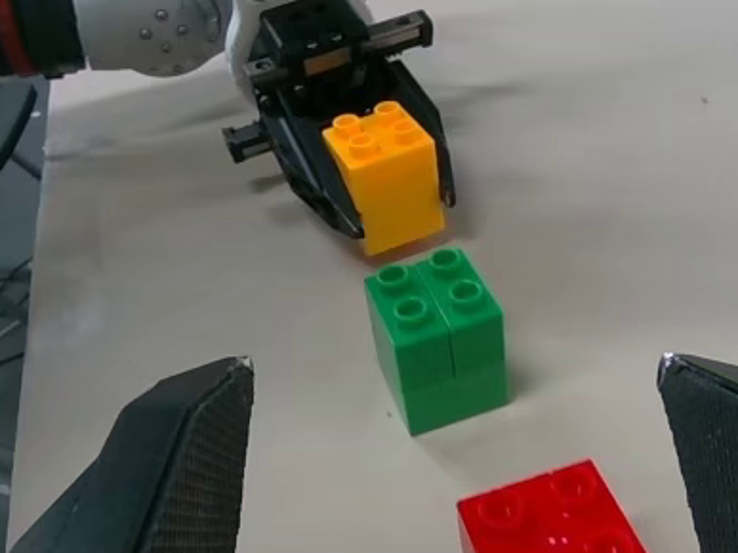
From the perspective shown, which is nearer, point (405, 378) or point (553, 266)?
point (405, 378)

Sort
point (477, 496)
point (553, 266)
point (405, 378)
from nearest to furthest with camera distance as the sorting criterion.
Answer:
point (477, 496) → point (405, 378) → point (553, 266)

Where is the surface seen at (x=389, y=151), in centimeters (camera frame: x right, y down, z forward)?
(0.7, -4.1, 25.0)

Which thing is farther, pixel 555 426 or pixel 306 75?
pixel 306 75

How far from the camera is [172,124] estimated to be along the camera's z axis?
0.385 meters

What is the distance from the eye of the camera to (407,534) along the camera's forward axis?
0.189 meters

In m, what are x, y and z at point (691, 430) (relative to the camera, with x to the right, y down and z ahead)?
(0.041, 0.020, 0.094)

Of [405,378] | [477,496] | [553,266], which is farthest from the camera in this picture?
[553,266]

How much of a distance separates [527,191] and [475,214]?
0.92 inches

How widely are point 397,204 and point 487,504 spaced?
13.4cm

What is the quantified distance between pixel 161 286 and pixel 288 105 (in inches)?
3.30

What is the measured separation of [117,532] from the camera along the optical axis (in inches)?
2.48

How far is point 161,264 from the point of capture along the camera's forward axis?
0.291 meters

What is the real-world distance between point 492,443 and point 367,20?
181mm

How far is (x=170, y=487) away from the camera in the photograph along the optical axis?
68mm

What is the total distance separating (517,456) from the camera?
201 millimetres

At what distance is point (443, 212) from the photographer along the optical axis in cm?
26.8

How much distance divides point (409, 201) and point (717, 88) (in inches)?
6.31

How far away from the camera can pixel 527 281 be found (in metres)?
0.249

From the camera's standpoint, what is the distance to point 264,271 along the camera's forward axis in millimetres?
276

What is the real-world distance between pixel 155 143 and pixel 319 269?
0.145m

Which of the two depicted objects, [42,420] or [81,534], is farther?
[42,420]

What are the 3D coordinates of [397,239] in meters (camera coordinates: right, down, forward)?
(0.010, -0.013, 0.269)
